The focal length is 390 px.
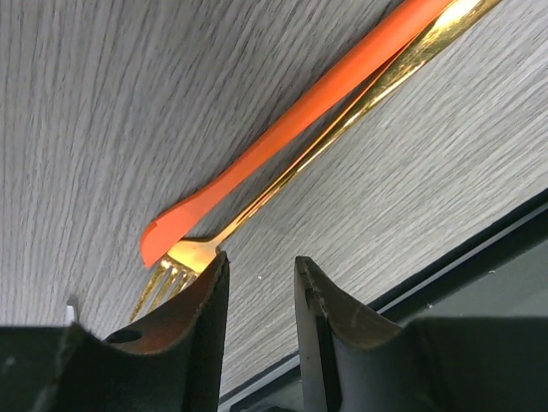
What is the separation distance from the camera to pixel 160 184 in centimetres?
14.6

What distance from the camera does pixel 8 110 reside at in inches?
4.96

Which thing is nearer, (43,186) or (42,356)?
(42,356)

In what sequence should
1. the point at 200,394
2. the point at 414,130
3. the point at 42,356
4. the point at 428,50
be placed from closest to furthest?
the point at 42,356, the point at 200,394, the point at 428,50, the point at 414,130

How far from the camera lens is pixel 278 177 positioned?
0.14 metres

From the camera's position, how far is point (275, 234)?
16.4 centimetres

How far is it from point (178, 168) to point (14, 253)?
0.356 ft

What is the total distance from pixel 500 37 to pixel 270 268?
0.410 ft

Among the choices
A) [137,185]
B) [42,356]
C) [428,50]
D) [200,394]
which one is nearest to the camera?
[42,356]

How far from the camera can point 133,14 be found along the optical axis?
0.334 feet

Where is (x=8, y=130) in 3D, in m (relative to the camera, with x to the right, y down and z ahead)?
(-0.090, -0.026, 0.132)

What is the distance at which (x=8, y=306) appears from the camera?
0.23 meters

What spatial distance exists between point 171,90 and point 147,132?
1.9 cm

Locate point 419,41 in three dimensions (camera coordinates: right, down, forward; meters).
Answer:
(0.037, -0.042, 0.100)

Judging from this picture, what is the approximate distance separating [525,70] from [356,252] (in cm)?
9.2

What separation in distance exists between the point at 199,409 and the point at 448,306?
6.25 inches

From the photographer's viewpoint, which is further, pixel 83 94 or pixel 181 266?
pixel 181 266

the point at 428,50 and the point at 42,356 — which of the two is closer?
the point at 42,356

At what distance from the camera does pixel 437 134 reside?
0.12 meters

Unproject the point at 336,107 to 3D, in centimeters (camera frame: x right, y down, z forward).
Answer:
(1.9, -2.9, 11.7)

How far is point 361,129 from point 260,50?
4.0 cm

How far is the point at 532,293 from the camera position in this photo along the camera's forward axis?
7.11 inches

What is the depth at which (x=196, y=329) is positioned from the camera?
7.7cm
